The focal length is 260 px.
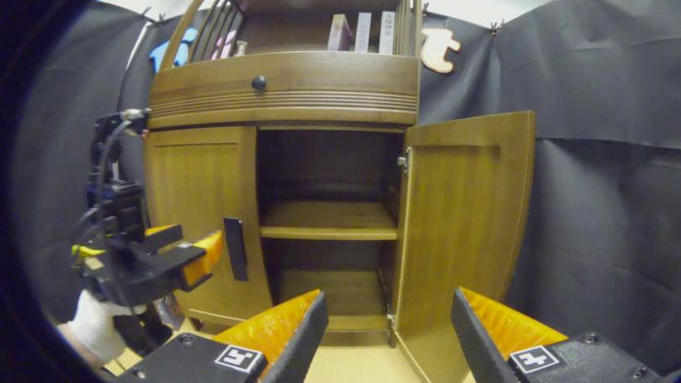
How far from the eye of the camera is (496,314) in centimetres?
9.3

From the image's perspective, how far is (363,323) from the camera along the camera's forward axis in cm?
45.6

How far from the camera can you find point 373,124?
387mm

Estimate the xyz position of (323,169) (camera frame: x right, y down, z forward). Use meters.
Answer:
(-0.048, -0.068, 0.705)

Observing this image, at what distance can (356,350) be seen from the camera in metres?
0.462

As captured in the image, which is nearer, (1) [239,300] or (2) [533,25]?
(1) [239,300]

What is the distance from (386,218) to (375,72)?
30.8cm

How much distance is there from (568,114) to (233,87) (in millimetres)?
936

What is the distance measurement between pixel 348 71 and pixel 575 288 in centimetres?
93.7

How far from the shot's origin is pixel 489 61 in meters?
0.932

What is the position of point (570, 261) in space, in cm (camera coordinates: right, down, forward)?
(72.4, 26.3, 53.8)

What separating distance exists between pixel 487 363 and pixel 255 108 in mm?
423

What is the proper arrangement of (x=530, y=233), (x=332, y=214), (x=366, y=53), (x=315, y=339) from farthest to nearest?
(x=530, y=233)
(x=332, y=214)
(x=366, y=53)
(x=315, y=339)

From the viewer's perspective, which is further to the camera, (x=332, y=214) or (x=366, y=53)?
(x=332, y=214)

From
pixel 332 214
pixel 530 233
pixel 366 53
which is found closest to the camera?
pixel 366 53

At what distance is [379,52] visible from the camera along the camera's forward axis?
1.826 ft

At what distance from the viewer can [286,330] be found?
0.101m

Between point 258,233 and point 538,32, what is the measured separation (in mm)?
1256

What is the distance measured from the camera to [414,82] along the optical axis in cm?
37.0

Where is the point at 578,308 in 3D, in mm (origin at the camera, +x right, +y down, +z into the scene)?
(736, 440, 457)

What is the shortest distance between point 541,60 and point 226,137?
3.564 feet

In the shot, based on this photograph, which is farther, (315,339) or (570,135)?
(570,135)

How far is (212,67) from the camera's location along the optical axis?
0.353 meters
